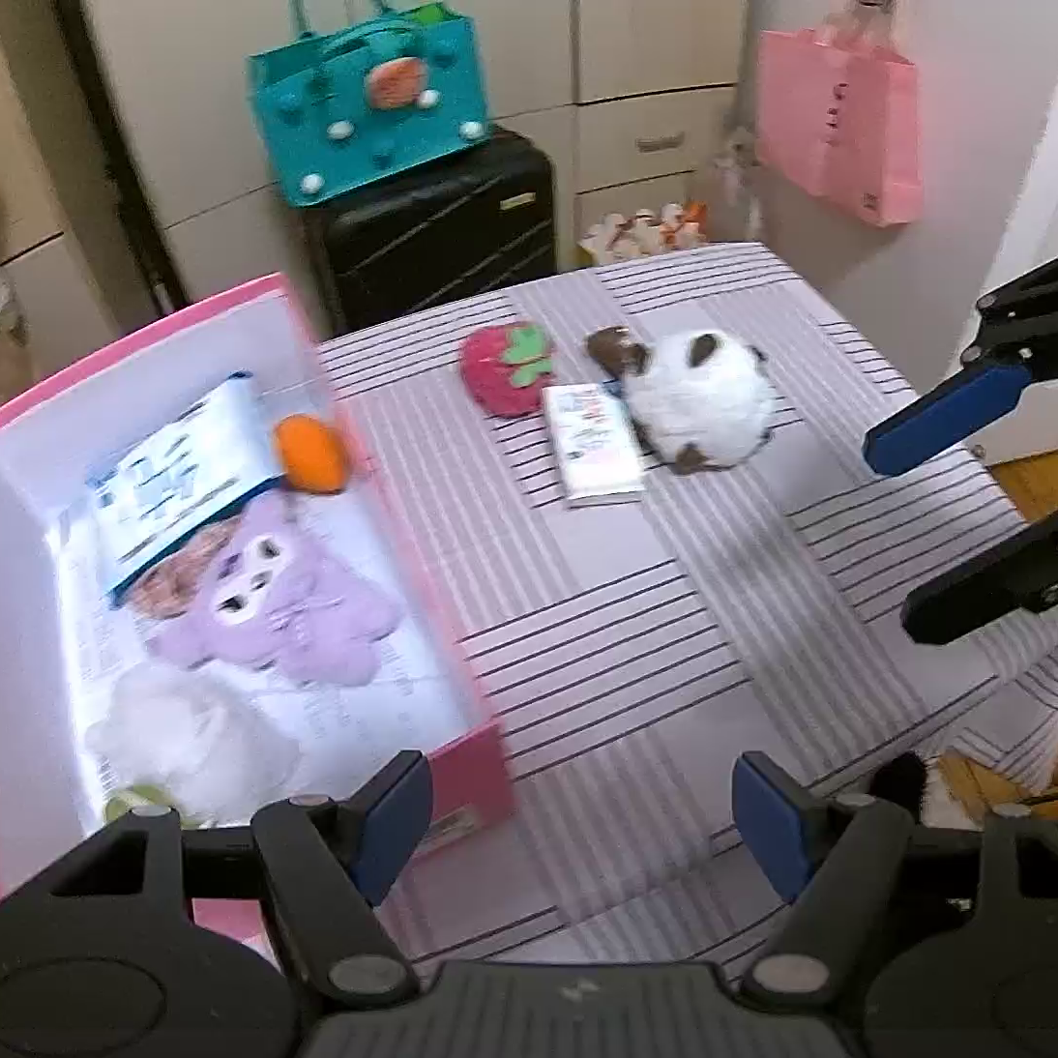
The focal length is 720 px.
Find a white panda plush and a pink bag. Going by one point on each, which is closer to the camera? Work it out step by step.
White panda plush: pixel (698, 395), depth: about 36.0 cm
Pink bag: pixel (837, 98), depth: about 83.2 cm
Comparison: 36.0 < 83.2
Closer to the camera: white panda plush
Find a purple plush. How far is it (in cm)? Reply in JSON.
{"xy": [279, 600], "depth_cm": 31.6}
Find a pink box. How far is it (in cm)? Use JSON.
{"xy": [15, 665], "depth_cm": 27.1}
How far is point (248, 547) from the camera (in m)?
0.33
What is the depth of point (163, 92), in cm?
68.3
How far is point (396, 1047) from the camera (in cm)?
4.7
